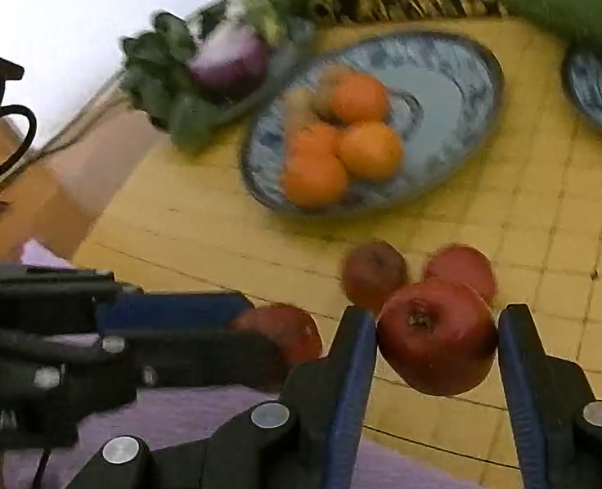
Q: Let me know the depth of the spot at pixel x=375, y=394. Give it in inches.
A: About 8.3 inches.
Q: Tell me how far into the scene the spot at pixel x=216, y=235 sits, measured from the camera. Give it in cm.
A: Maybe 32.6 centimetres.
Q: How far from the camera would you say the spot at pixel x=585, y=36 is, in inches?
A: Somewhere near 9.2 inches.
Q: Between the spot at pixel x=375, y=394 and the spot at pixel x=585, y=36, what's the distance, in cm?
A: It's about 22.4 centimetres.
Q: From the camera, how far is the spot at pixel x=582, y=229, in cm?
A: It's 20.6 centimetres away.
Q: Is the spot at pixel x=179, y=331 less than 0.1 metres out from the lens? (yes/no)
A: No.
